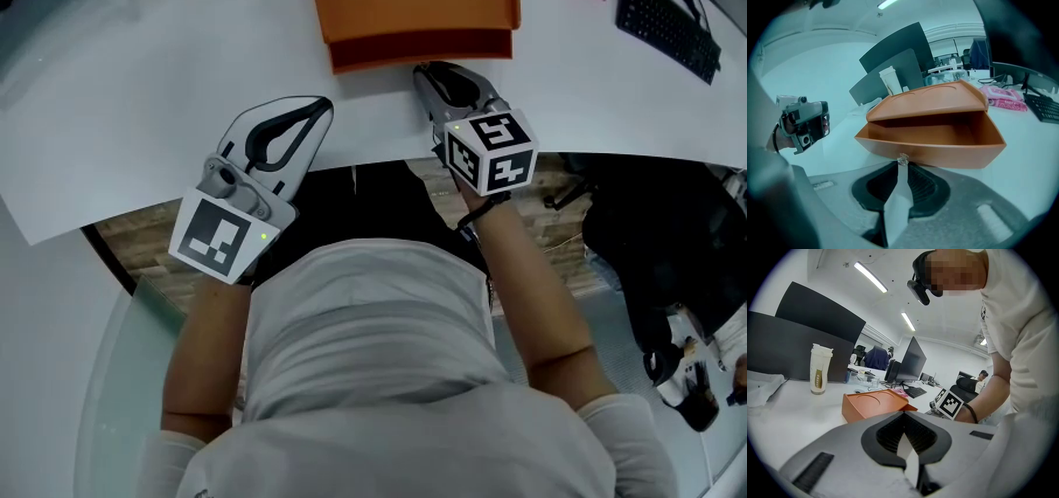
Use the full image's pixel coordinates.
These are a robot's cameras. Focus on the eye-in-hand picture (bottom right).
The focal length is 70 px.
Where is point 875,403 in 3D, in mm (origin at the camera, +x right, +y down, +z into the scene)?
(-99, 107, 241)

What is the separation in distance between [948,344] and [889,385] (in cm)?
380.4

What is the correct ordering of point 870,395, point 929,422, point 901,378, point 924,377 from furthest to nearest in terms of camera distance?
point 924,377 > point 901,378 > point 870,395 > point 929,422

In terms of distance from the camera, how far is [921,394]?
2.620 feet

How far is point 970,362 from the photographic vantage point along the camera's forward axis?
278.1 cm

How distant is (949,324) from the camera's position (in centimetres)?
253.2

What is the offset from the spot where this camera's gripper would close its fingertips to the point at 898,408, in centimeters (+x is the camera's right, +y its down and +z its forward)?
(-2.3, 8.3, 16.0)

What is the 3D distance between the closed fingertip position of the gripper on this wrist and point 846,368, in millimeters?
461

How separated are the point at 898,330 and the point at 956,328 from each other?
125.93 inches

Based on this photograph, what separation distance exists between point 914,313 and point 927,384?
10.246ft

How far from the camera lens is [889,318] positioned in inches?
132.52

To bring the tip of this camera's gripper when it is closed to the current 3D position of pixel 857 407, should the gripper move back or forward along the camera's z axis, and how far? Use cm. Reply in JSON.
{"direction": "forward", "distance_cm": 7.7}

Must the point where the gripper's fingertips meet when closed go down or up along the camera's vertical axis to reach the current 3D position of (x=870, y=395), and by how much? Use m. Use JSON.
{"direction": "down", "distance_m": 0.036}

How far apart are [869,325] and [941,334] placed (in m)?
3.60

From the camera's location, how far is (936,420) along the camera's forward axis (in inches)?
2.78

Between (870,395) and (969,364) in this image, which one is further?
(969,364)

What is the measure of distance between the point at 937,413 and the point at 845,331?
0.72 m

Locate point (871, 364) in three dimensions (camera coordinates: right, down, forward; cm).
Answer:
(-58.6, -16.8, 132.7)

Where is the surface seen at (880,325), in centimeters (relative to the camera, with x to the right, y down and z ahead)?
(-110.0, -241.0, 320.8)

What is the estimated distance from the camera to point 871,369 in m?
1.16

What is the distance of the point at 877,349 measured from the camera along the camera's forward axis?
138.0 centimetres

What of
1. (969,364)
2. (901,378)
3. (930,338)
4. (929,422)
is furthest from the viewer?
(930,338)

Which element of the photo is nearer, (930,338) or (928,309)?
(928,309)

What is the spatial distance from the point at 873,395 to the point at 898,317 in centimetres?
424.5

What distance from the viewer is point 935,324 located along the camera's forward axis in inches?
114.34

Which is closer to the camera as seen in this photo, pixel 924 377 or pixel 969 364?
pixel 924 377

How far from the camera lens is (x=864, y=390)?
17.46 inches
